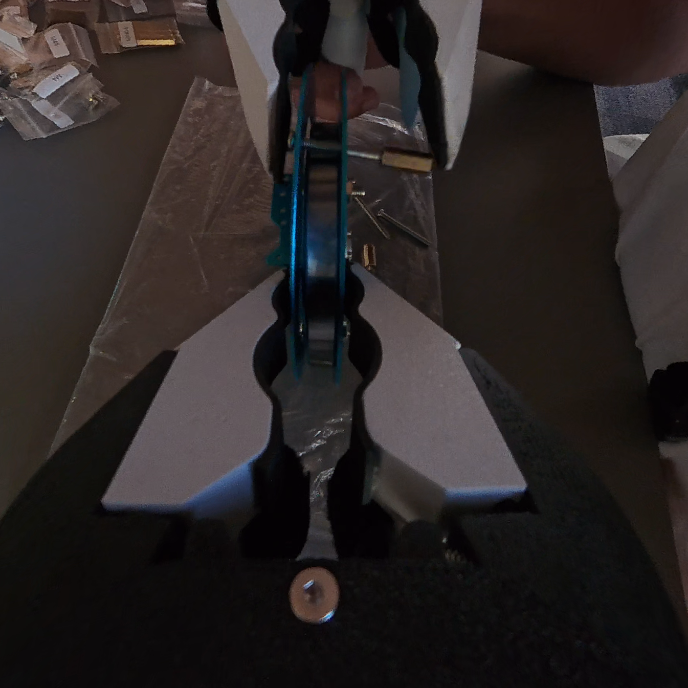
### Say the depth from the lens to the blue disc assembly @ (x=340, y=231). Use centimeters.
Looks like 11.6cm.

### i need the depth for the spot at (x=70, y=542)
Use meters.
Around 0.059m.

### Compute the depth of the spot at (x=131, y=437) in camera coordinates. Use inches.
2.9in, roughly.

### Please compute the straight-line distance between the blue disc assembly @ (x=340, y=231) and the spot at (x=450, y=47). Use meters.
Around 0.065m.

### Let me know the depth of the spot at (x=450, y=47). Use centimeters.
Depth: 11.7cm.

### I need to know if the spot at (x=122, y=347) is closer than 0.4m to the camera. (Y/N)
Y

